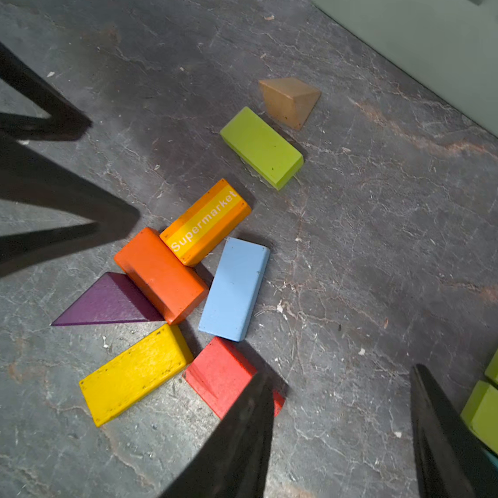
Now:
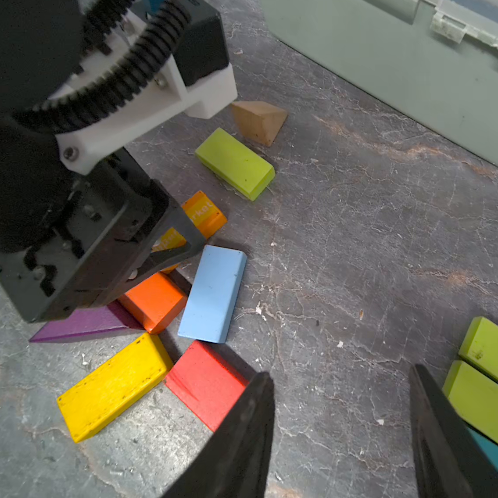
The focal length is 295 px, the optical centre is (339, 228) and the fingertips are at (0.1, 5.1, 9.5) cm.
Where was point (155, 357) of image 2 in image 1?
[175, 349]
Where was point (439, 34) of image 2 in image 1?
out of view
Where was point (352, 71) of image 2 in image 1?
[397, 50]
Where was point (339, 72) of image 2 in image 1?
[380, 49]
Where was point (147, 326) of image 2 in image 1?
[168, 317]
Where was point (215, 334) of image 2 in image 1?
[235, 332]
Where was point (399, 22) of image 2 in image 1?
[463, 1]
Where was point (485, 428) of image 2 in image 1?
out of view
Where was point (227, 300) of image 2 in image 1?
[249, 297]
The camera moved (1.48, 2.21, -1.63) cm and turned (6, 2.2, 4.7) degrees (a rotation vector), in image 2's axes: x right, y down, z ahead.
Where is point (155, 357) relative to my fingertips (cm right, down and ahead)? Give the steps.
In image 1: (175, 349)
Lens distortion: small
Corrected for the turn = (175, 349) rotated by (-6, -2.2, -4.7) degrees = (163, 405)
Shift in y = 405 − 357 = 48 px
Pixels from centre = 405 − 228 = 177 px
Depth = (focal length × move down − pixels from centre × move ahead) ÷ shift = (295 × 2.21 − 177 × (-1.63)) ÷ 48 = (651.95 − (-288.51)) ÷ 48 = 940.46 ÷ 48 = 19.6 cm
Right of the camera ≈ -12.2 cm
Down from the camera ≈ 8.0 cm
From the fingertips = (right, down, depth) − fingertips = (-12.2, 8.0, 19.6) − (0.1, 5.1, 9.5) = (-12.3, 2.9, 10.1) cm
Between the fingers? no
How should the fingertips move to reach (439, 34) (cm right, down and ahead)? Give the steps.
In image 1: out of view, so can't triangulate
Depth ≈ 18.6 cm
Right of the camera ≈ 6.3 cm
Down from the camera ≈ -11.4 cm
From the fingertips = (right, down, depth) − fingertips = (6.3, -11.4, 18.6) − (0.1, 5.1, 9.5) = (6.2, -16.5, 9.1) cm
Between the fingers? no
